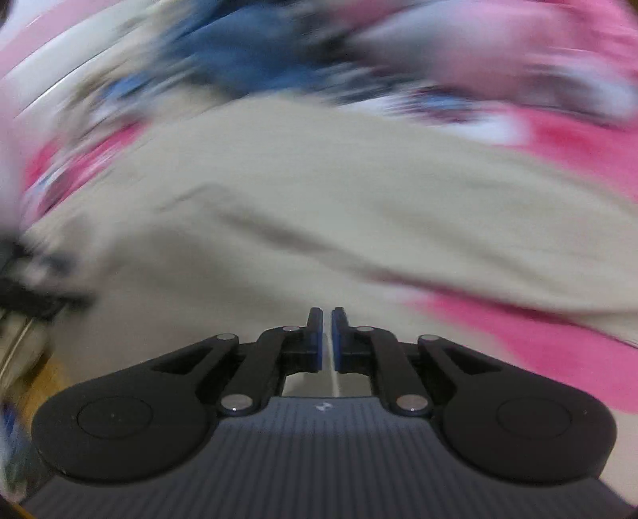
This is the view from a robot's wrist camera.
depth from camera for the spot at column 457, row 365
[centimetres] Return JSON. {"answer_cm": 7.6}
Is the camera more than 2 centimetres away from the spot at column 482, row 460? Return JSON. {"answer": true}
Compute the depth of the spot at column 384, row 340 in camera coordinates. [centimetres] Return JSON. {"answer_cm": 9.1}
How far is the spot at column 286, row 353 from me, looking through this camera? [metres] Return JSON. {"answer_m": 0.089}
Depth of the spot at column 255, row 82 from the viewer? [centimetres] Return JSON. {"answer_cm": 40.5}
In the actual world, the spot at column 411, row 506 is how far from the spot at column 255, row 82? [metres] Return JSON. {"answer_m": 0.511}
